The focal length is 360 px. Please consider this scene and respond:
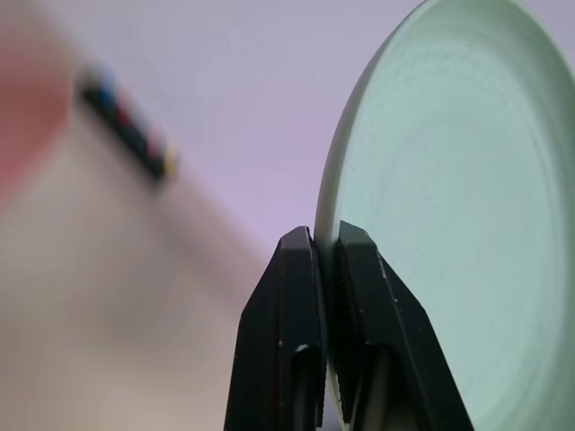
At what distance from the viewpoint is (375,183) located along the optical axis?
0.402 ft

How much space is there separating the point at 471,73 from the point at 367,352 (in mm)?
134

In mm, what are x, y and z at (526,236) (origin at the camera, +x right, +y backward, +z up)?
(117, -168, -10)

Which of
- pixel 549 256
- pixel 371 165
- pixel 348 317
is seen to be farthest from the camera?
pixel 549 256

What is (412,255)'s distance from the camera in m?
0.128

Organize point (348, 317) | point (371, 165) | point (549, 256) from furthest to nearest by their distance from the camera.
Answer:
point (549, 256)
point (371, 165)
point (348, 317)

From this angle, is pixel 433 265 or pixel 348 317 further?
pixel 433 265

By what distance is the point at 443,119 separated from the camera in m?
0.139

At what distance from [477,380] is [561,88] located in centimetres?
14.2

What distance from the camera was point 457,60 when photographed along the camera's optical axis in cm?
13.9

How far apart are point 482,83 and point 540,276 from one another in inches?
3.84

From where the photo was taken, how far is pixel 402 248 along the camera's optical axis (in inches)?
4.97

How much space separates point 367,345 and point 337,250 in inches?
0.93

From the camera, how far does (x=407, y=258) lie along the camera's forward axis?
12.7cm

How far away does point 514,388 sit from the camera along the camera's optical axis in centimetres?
15.4

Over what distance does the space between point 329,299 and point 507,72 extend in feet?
0.482

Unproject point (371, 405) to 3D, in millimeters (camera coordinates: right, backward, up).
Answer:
(16, -65, -35)

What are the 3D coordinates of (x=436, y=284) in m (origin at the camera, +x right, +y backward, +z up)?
(0.057, -0.132, -0.025)

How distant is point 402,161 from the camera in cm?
12.8

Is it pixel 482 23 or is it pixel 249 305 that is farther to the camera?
pixel 482 23

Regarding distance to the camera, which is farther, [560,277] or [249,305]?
[560,277]

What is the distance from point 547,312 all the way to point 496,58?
123 millimetres

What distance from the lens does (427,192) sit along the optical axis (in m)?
0.135
